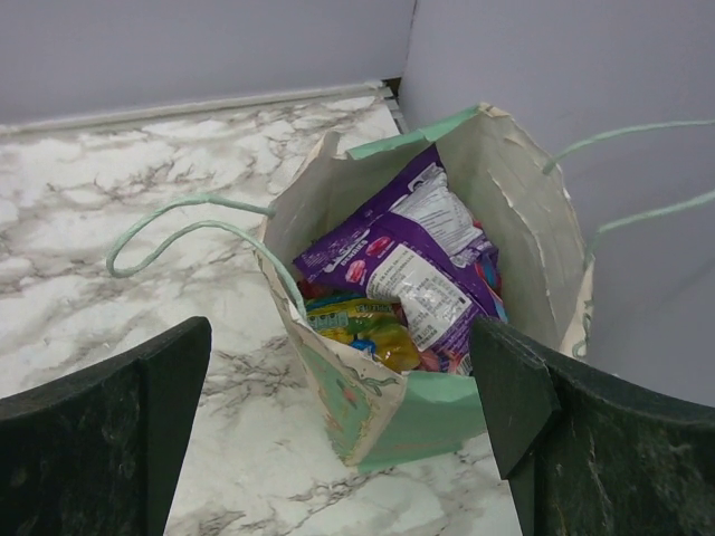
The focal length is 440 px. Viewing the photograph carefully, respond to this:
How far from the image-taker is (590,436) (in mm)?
74

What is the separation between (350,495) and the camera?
40.3 cm

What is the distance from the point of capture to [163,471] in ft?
0.364

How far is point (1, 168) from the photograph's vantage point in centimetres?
53.0

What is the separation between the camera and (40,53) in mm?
511

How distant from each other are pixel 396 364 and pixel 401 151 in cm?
15.9

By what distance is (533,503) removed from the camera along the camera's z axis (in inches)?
3.84

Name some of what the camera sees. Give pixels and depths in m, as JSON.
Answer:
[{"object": "paper bag", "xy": [380, 418], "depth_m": 0.242}, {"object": "snacks", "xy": [408, 264], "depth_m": 0.274}]

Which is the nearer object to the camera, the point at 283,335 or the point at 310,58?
the point at 283,335

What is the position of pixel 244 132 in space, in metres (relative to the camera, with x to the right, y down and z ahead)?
(-0.158, -0.188, 0.600)

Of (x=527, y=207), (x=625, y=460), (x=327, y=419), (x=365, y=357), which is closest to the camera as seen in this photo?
(x=625, y=460)

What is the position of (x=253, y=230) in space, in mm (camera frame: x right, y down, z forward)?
(-127, -47, 526)

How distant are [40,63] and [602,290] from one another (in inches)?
26.14

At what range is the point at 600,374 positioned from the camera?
0.092 meters

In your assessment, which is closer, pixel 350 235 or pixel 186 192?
pixel 350 235

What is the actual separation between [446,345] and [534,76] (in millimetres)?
286

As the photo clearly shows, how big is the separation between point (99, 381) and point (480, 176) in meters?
0.310

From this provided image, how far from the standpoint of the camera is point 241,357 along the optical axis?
0.452 metres
